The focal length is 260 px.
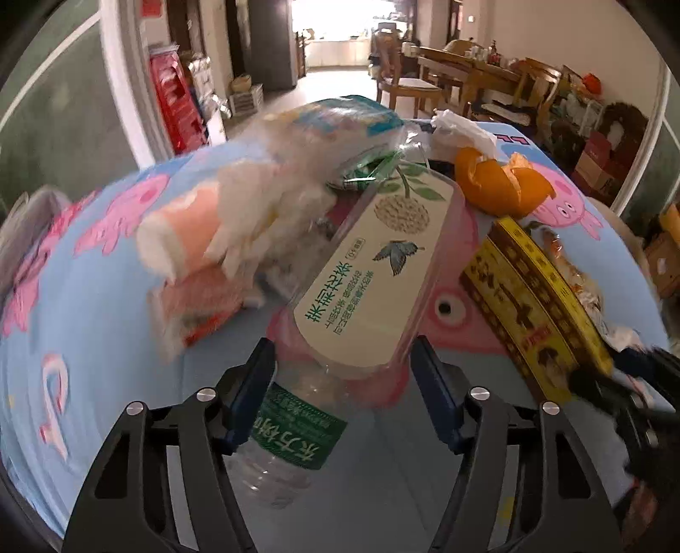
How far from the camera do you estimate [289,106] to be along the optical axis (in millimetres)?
2449

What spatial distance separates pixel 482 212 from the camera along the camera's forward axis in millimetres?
215

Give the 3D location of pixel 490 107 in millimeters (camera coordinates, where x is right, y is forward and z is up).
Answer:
(994, 1265, 1149)

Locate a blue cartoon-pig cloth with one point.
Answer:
(106, 297)

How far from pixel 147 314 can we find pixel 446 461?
223mm

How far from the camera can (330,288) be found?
0.305 feet

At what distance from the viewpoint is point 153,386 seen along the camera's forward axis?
0.415 ft

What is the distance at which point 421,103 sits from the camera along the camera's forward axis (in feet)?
7.33

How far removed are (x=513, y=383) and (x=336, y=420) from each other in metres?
0.12

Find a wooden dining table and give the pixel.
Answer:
(463, 67)

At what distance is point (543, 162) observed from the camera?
298 mm

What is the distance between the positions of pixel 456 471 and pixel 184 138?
4.668 feet

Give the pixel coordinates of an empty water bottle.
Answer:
(288,429)

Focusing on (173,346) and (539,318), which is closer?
(539,318)

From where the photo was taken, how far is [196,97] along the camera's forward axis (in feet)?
3.42

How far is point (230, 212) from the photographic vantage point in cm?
13.6

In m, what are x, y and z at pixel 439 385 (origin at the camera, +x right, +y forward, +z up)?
(0.032, 0.076, -0.034)

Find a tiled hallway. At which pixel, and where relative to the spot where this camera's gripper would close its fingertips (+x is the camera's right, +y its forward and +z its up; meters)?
(332, 85), offset (-0.142, 2.911, 2.840)

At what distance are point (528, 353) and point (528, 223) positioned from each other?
0.491 feet

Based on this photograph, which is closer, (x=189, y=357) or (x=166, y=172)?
(x=189, y=357)

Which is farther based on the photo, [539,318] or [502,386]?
[502,386]
